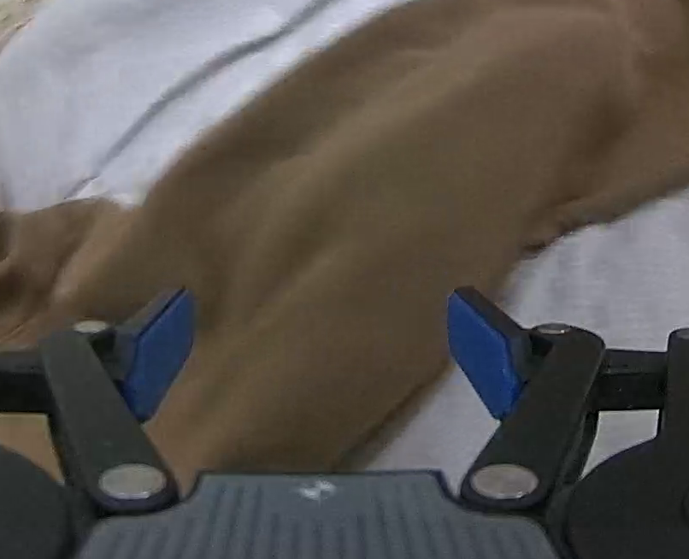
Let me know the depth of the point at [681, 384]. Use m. About 0.078 m.
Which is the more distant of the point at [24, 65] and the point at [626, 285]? It would be the point at [24, 65].
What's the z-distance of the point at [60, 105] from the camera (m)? Around 0.593 m.
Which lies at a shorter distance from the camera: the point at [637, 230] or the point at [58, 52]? It looks like the point at [637, 230] is nearer.
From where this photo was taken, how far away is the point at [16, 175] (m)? The point at [16, 175] sits about 0.591 m away.
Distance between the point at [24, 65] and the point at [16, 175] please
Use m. I'd say 0.122 m.
